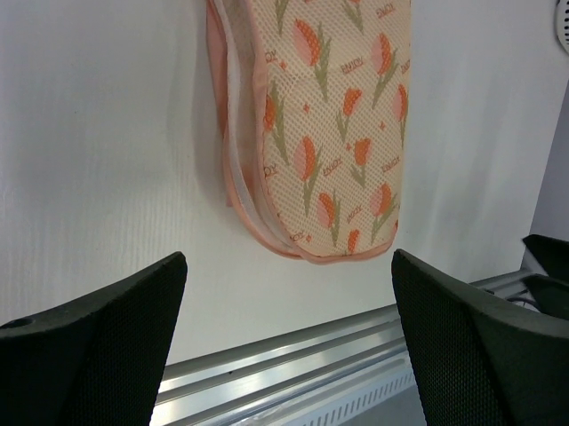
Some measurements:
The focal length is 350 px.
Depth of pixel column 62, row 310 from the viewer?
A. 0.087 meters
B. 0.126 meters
A.
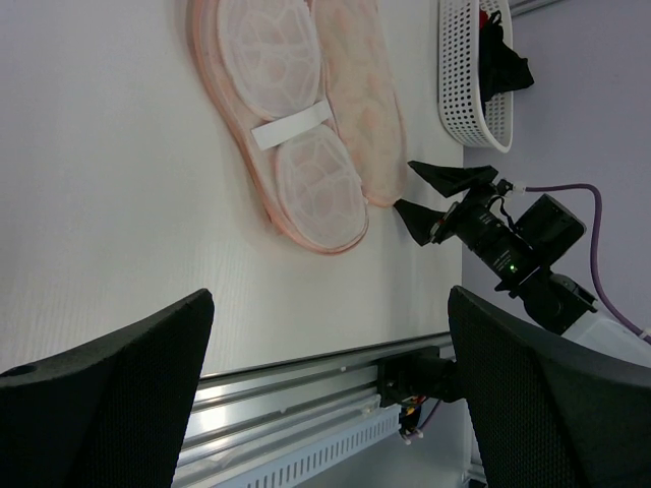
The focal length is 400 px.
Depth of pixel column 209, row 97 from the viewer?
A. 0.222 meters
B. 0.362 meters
B.
